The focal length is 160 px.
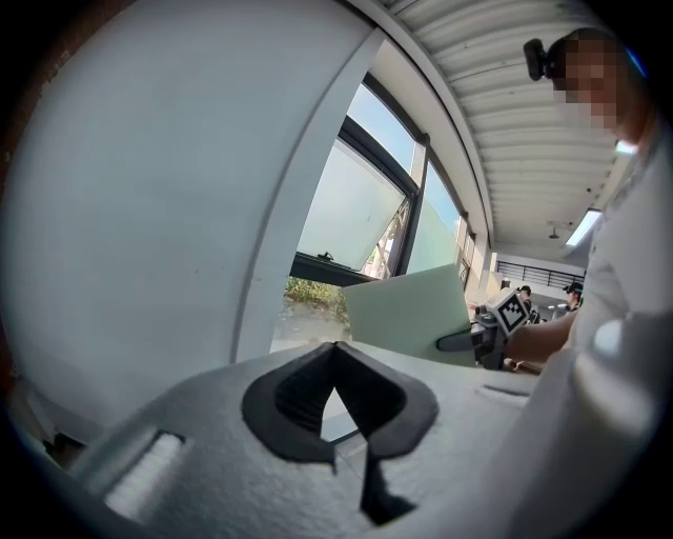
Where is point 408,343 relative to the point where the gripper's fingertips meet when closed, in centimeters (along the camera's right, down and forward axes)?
(12.8, 9.3, 16.4)

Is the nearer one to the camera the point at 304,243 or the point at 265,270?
the point at 265,270

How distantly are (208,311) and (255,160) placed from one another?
38.5 cm

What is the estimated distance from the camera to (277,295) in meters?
0.392

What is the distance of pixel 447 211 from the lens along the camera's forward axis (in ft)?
5.968

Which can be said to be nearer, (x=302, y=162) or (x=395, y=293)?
(x=395, y=293)

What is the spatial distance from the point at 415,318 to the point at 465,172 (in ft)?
7.026

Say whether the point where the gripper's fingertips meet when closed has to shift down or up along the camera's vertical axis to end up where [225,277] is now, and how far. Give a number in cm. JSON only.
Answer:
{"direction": "up", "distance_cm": 3.1}

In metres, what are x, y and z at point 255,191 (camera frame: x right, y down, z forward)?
(-0.200, -0.187, 0.337)

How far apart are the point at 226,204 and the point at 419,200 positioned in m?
1.307

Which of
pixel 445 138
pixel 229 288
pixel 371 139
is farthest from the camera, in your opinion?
pixel 445 138

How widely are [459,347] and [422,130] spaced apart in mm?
1831

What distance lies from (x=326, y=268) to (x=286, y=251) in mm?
423

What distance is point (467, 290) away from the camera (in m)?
2.692

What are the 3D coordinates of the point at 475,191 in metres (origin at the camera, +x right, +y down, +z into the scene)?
(1.853, -1.033, 1.601)

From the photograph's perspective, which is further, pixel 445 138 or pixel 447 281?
pixel 445 138

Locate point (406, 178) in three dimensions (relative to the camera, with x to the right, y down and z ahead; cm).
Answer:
(50.9, -66.3, 103.0)

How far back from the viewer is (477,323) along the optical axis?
254 millimetres

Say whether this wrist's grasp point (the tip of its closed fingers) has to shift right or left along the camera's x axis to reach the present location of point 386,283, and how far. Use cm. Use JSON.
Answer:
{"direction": "right", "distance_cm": 8.8}

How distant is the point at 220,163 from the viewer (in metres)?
0.277

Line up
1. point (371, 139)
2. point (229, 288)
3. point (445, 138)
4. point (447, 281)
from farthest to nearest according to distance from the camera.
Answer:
1. point (445, 138)
2. point (371, 139)
3. point (229, 288)
4. point (447, 281)

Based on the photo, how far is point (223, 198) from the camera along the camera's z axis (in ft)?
0.985

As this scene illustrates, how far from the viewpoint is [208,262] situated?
305mm

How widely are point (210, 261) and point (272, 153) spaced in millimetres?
309

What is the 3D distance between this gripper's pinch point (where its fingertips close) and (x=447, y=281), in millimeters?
269

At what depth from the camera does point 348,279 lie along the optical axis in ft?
2.947

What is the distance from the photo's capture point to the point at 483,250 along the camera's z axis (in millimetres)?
2556
